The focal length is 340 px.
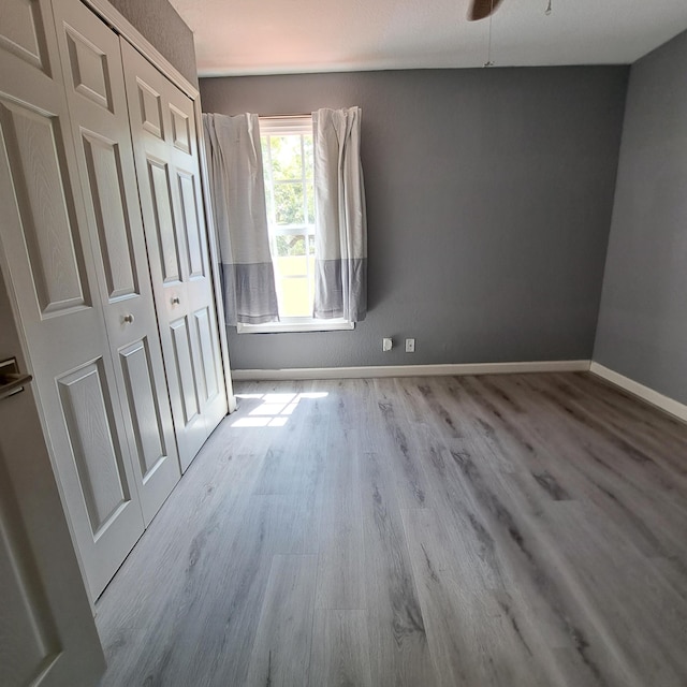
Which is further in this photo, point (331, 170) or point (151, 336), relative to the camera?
point (331, 170)

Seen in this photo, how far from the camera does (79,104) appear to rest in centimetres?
118

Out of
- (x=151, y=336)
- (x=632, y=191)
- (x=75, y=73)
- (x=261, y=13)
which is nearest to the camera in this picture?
(x=75, y=73)

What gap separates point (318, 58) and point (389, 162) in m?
0.85

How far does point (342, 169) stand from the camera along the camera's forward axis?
263cm

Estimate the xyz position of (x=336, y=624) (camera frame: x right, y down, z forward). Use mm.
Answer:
(-23, 937, 1136)

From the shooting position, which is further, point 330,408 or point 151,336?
point 330,408

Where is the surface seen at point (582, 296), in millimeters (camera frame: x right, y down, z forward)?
(2119, -414, 3020)

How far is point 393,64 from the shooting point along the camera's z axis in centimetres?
251

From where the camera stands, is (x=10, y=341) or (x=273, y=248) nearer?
(x=10, y=341)

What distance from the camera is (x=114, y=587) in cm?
129

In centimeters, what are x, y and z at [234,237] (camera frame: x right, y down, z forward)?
(-89, -86, 277)

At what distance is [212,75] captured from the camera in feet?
8.46

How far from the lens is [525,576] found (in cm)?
128

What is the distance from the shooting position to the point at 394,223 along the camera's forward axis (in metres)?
2.86

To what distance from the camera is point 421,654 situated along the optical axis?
3.43 ft

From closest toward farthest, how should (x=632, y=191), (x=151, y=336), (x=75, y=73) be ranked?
(x=75, y=73) → (x=151, y=336) → (x=632, y=191)

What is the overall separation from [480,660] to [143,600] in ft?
3.80

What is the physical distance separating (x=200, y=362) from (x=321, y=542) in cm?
129

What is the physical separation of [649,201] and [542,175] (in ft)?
2.50

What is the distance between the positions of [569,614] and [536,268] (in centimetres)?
256

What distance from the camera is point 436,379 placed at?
310cm

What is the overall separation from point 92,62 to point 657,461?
3.24 meters
